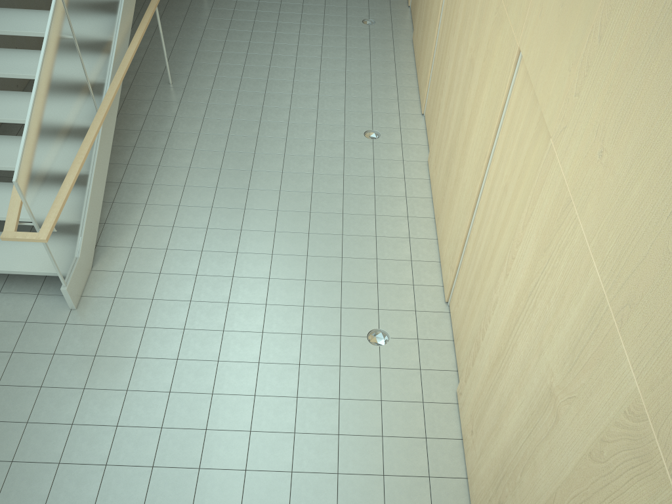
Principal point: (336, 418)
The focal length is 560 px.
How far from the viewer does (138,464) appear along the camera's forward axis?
12.8 feet

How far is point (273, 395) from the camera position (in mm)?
4266

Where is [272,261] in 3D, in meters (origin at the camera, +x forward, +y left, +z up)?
(5.10, 0.58, 1.44)

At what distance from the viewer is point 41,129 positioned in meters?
4.03

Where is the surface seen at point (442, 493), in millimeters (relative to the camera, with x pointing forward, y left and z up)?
(3867, -740, -520)

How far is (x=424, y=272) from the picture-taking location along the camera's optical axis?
511cm

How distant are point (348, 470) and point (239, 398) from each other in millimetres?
1019

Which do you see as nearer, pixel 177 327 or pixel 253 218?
pixel 177 327

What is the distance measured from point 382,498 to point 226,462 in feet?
3.68

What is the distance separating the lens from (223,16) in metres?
7.85

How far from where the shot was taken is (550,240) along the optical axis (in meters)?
2.62

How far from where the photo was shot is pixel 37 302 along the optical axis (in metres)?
4.70

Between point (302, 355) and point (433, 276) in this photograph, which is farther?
point (433, 276)

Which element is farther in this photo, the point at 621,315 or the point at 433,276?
the point at 433,276

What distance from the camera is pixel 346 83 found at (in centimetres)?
696

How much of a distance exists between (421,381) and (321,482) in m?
1.19

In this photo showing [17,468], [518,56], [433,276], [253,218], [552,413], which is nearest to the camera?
[552,413]

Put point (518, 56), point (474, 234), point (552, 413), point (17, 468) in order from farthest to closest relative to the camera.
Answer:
point (474, 234) → point (17, 468) → point (518, 56) → point (552, 413)

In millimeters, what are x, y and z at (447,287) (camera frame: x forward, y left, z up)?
(4840, -966, 1144)

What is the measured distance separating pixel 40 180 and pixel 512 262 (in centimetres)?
338

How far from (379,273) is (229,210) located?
1.67 metres

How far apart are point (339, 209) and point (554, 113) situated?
317cm

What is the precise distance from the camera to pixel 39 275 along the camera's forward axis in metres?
4.87
